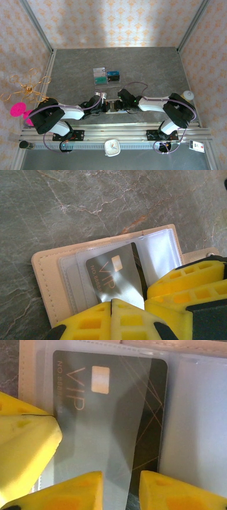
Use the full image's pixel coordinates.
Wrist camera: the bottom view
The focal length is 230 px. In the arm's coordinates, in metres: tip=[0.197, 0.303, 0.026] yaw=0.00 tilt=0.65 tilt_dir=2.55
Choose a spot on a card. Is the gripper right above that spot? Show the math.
Card: at (108, 409)
Where the gripper would land: (129, 476)
Error right in the image ≈ -0.009 m
Error up in the image ≈ 0.028 m
Image right, in the arm's axes = (cos(yaw), sin(yaw)) = (cos(0.00), sin(0.00)) = (1.000, 0.000)
Image up, in the arm's axes = (-sin(yaw), cos(yaw)) = (0.000, 1.000)
Move = error right × image right + error up × image up = -0.009 × (1.000, 0.000) + 0.028 × (0.000, 1.000) = (-0.009, 0.028) m
Target = tip + move = (0.197, 0.303) + (-0.009, 0.028) = (0.188, 0.331) m
Distance to move = √((-0.009)² + 0.028²) = 0.029 m
Lined up (within 0.02 m)? 0.029 ≥ 0.02, so no
